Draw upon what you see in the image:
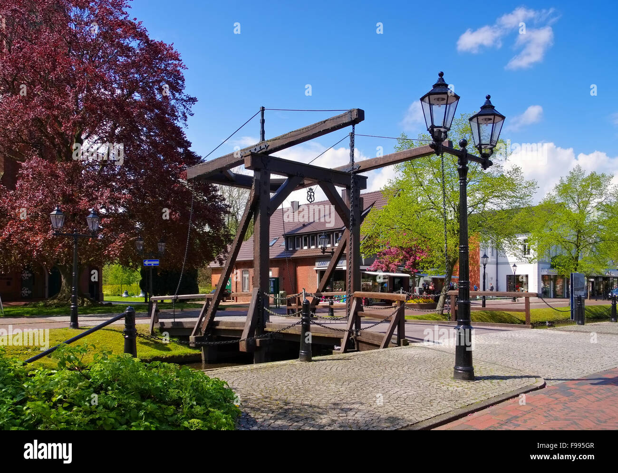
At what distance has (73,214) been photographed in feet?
67.4

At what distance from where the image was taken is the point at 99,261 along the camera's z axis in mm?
21016

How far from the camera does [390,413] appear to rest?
520 centimetres

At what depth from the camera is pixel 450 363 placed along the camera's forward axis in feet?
27.3

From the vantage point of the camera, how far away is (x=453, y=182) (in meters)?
20.6

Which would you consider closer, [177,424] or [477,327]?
[177,424]

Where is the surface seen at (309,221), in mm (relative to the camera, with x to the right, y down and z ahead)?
(19, -1186, 38750)

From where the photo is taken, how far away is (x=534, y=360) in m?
8.98

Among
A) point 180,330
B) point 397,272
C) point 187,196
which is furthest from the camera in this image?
point 397,272

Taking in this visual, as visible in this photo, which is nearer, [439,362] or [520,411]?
[520,411]

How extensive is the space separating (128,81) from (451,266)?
54.1 feet

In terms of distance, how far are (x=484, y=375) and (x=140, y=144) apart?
1925 centimetres

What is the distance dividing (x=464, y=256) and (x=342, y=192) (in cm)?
647

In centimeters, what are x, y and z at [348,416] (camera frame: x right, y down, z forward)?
(41, 186, 507)

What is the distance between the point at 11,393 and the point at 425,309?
2428cm

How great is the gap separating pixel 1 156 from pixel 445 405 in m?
30.2

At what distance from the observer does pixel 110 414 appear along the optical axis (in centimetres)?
383

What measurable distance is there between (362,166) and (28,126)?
52.6ft

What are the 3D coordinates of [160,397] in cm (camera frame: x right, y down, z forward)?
(-136, 147, 448)

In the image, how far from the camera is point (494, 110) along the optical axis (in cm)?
759

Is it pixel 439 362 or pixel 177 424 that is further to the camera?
pixel 439 362

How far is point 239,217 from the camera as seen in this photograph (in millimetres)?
45062

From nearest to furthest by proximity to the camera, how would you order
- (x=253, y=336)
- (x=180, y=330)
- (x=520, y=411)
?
(x=520, y=411)
(x=253, y=336)
(x=180, y=330)
